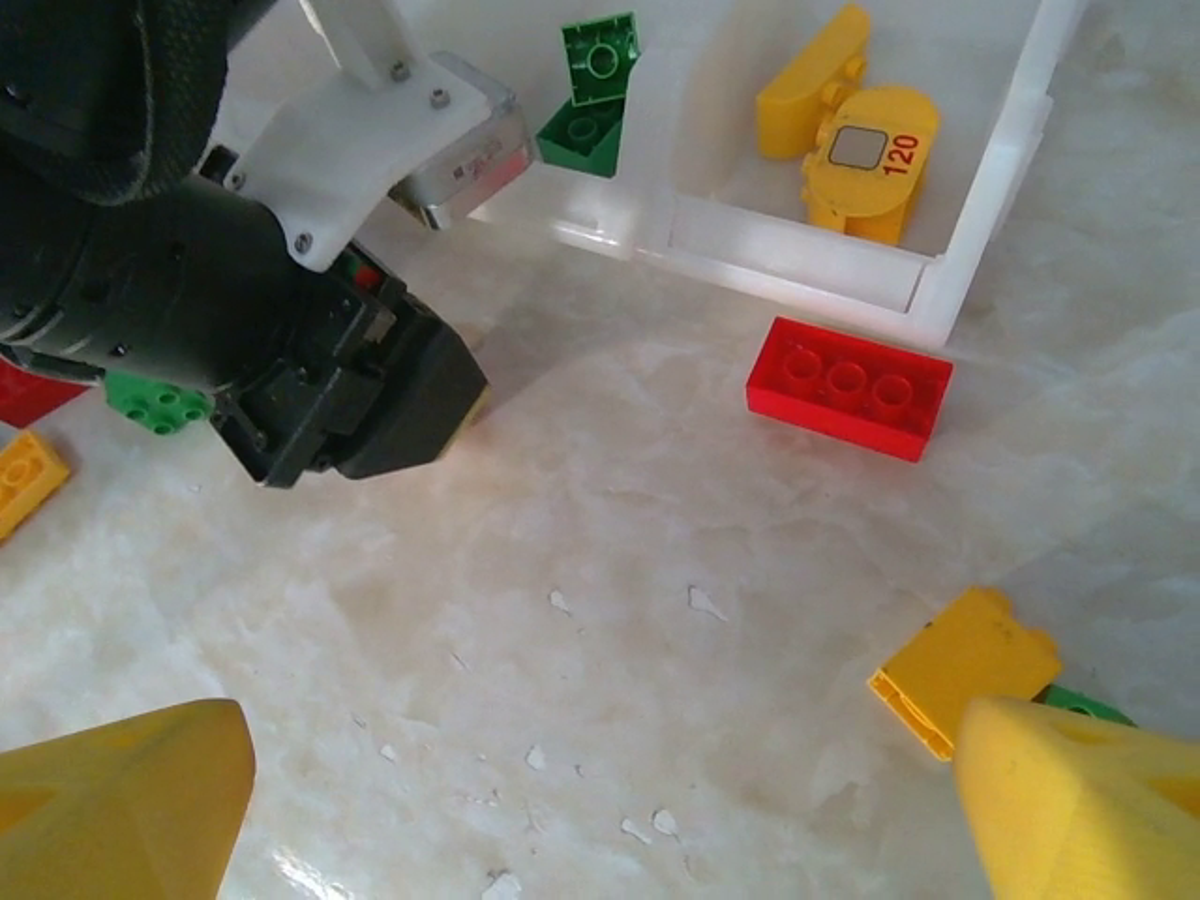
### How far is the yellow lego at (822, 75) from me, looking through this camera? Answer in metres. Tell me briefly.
Looking through the camera, the yellow lego at (822, 75) is about 0.296 metres away.

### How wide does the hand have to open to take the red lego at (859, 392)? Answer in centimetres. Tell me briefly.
To grasp the red lego at (859, 392), the gripper must open about 3.6 centimetres.

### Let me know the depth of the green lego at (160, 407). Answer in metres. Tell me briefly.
From the viewpoint of this photo, the green lego at (160, 407) is 0.329 metres away.

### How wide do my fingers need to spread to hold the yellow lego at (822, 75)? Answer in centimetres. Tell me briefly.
A grasp on the yellow lego at (822, 75) requires a jaw opening of about 2.8 centimetres.

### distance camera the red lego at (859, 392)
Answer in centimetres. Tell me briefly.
The distance from the camera to the red lego at (859, 392) is 25.6 centimetres.

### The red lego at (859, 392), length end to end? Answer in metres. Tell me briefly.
The true length of the red lego at (859, 392), not its pixel size, is 0.062 metres.

